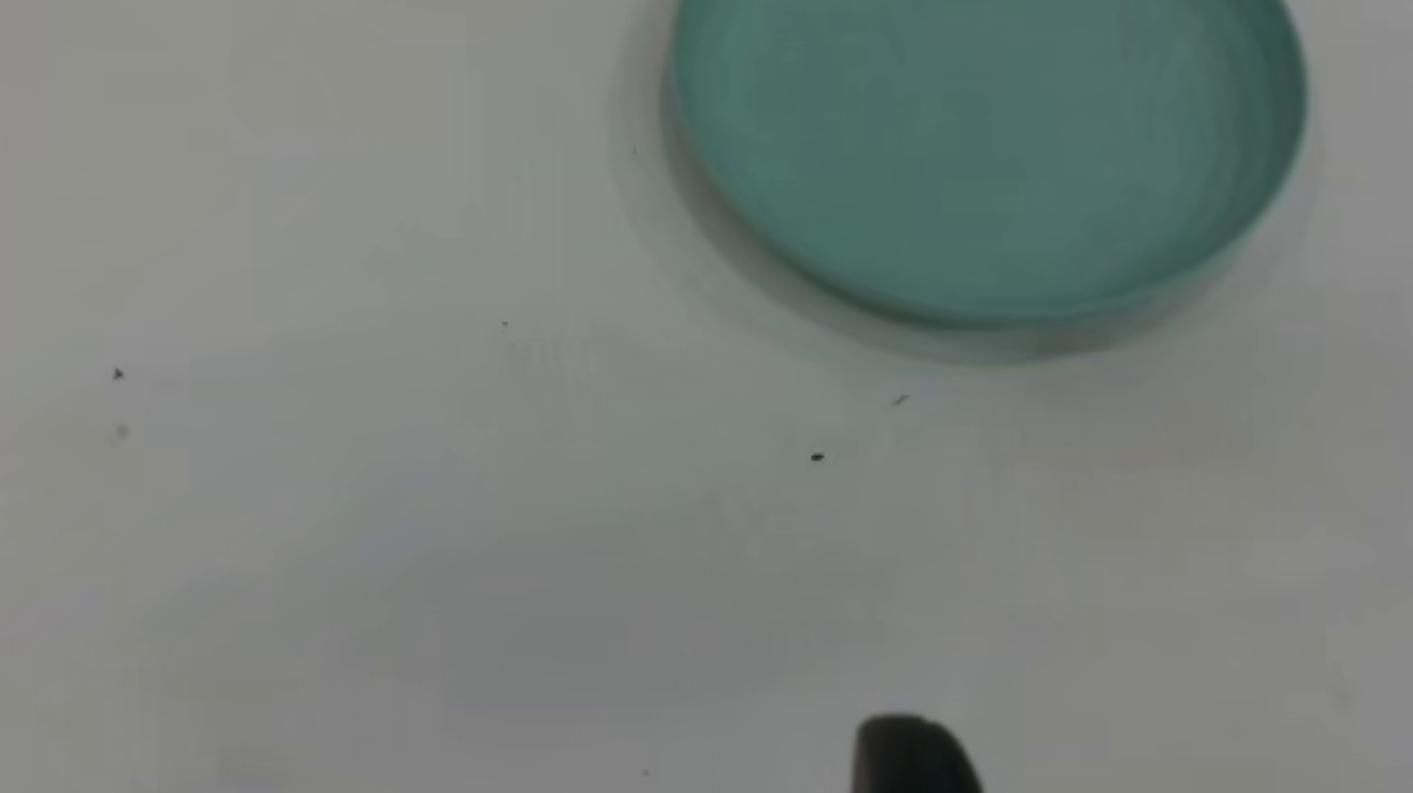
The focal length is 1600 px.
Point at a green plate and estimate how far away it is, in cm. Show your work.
Pixel: (987, 79)
Opposite edges: (673, 78), (1304, 78)
Apparent span = 1304 − 673 = 631 px
Physical span ≈ 19.9 cm
Distance from the camera = focal length × physical span / apparent span = 1600 × 19.9 / 631 = 50.5 cm
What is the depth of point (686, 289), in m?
0.496
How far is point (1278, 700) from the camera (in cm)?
43.7
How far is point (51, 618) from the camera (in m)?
0.449
